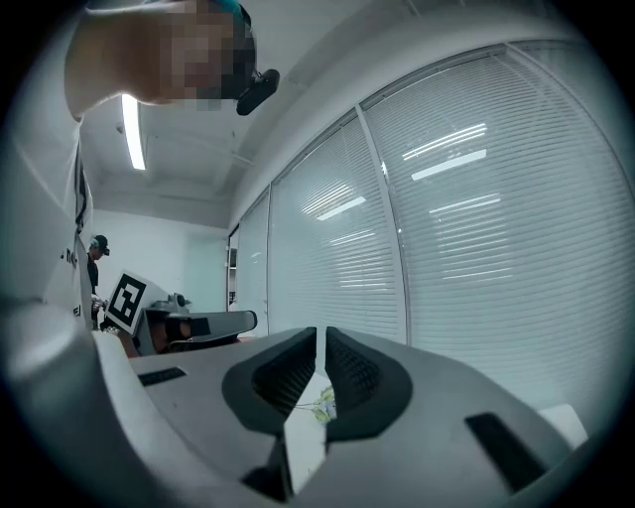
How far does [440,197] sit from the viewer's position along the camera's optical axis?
0.424 meters

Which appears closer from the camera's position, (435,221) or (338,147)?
(435,221)

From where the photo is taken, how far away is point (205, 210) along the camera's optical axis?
2584 millimetres

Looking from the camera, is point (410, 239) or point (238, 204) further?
point (238, 204)

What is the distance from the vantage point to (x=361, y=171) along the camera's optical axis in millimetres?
685

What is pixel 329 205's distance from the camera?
0.820 metres

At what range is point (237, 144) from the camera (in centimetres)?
177.2

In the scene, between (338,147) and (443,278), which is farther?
(338,147)

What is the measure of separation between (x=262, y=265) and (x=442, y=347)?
1363mm

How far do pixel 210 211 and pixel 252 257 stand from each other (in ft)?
6.741

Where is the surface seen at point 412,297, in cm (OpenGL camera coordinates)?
(32.7, -15.6, -46.5)

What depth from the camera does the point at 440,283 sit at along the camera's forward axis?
1.329 ft

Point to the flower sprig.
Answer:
[324,405]

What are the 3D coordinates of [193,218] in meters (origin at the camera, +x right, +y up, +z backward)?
(-2.450, 0.669, -2.413)

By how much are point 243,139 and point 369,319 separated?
2.567m

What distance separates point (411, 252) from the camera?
1.604 feet

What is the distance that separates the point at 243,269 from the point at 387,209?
1.751m

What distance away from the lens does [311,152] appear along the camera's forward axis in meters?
1.055
